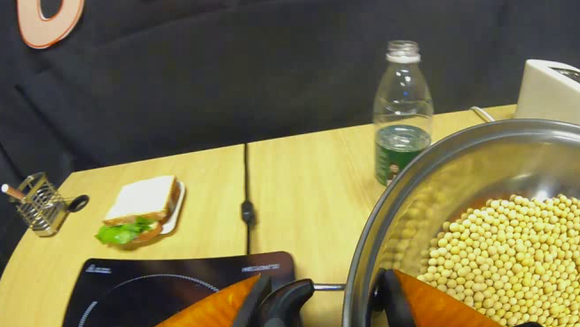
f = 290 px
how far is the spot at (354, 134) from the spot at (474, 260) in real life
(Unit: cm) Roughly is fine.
about 40 cm
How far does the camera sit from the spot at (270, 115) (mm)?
about 552 mm
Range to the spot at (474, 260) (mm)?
about 164 mm
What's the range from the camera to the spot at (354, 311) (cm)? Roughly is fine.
about 10 cm
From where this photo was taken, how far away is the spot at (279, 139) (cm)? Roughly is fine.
about 57 cm
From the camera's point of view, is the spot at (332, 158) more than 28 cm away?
yes
